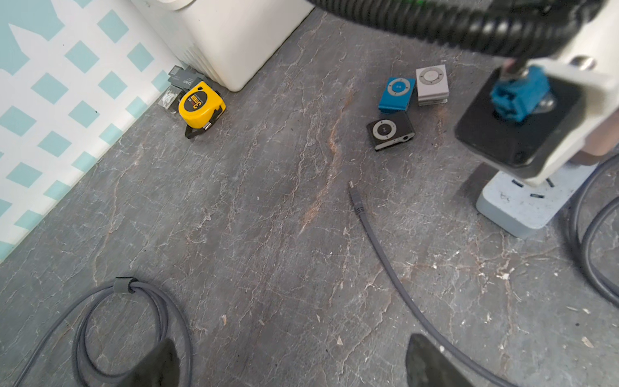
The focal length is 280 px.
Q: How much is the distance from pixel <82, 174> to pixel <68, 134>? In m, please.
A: 0.068
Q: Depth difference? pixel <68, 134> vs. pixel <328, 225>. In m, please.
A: 0.126
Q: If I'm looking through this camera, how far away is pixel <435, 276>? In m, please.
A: 0.234
